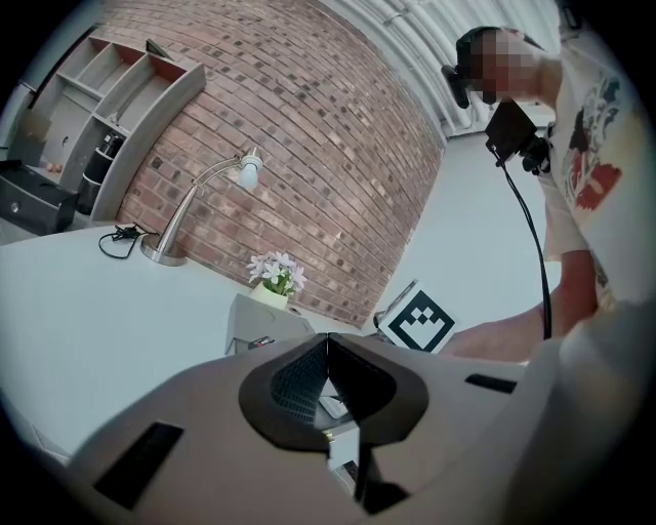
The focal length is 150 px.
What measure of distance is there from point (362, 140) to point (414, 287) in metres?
0.84

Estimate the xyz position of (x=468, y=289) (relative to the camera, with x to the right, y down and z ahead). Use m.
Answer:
(0.768, 0.166, 0.651)

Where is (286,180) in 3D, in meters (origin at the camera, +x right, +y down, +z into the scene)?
(-0.159, -0.313, 0.572)

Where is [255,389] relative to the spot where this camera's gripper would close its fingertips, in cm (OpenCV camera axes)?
(-3.5, -0.3, -6.3)

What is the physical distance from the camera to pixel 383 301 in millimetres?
981

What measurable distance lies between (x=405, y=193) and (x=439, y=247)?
418 mm

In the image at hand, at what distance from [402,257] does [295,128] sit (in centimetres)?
98.8

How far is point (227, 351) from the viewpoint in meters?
0.22

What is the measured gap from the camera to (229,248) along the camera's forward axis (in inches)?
20.81

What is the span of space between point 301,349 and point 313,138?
756mm

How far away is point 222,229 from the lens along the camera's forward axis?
19.83 inches

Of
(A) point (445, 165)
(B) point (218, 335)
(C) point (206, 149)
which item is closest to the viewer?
(B) point (218, 335)

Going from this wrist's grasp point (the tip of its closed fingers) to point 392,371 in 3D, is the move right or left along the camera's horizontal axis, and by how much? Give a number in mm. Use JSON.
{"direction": "right", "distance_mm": 22}

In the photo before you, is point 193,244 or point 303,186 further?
point 303,186

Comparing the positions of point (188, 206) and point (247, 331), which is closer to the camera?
point (247, 331)

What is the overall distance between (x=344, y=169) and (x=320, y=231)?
0.32 m

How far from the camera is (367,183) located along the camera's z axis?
0.75 m

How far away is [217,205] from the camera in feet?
1.56

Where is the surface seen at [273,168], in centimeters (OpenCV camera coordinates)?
(-20.7, -35.2, 53.6)

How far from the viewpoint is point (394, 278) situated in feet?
3.29

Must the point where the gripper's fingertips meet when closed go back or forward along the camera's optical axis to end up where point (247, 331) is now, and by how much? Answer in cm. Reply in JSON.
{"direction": "forward", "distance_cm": 15.4}

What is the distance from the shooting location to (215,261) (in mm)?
514

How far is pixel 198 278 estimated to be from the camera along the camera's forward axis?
397 millimetres

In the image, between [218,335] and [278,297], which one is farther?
[278,297]

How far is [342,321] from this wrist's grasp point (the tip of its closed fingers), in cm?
85.7

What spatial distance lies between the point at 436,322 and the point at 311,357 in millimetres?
126

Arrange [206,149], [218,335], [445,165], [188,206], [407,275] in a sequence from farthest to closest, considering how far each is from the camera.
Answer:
1. [445,165]
2. [407,275]
3. [206,149]
4. [188,206]
5. [218,335]
